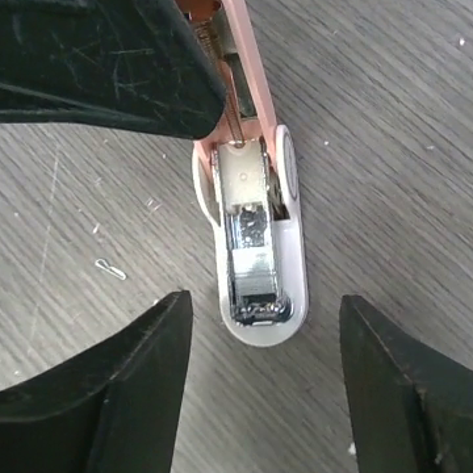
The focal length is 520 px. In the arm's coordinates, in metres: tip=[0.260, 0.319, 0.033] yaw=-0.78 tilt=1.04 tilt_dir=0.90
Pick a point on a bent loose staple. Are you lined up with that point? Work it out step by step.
Bent loose staple: at (108, 267)
Where the gripper would land, going straight down: (265, 305)
Offset right in the image ≈ -0.059 m
Offset up in the image ≈ 0.014 m
Image right, in the arm's axes = (cos(yaw), sin(yaw)) = (cos(-0.78), sin(-0.78)) = (0.711, -0.703)
Image up, in the arm's axes = (-sin(yaw), cos(yaw)) = (0.703, 0.711)
Move = offset right × image right + offset up × image up = -0.059 × (0.711, -0.703) + 0.014 × (0.703, 0.711) = (-0.032, 0.051) m
New position = tip + move = (0.260, 0.319) + (-0.032, 0.051) = (0.228, 0.370) m
Length of the move = √((-0.032)² + 0.051²) = 0.060 m
Lined up (within 0.02 m)? 0.060 ≥ 0.02, so no
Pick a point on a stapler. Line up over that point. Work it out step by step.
Stapler: at (256, 238)
Where the gripper would land, going straight down: (265, 305)
Offset right in the image ≈ -0.002 m
Offset up in the image ≈ 0.019 m
Image right, in the arm's axes = (cos(yaw), sin(yaw)) = (cos(-0.78), sin(-0.78)) = (0.711, -0.703)
Image up, in the arm's axes = (-sin(yaw), cos(yaw)) = (0.703, 0.711)
Move = offset right × image right + offset up × image up = -0.002 × (0.711, -0.703) + 0.019 × (0.703, 0.711) = (0.012, 0.015) m
New position = tip + move = (0.260, 0.319) + (0.012, 0.015) = (0.272, 0.334) m
Length of the move = √(0.012² + 0.015²) = 0.019 m
Already lined up (within 0.02 m)? 0.019 < 0.02, so yes
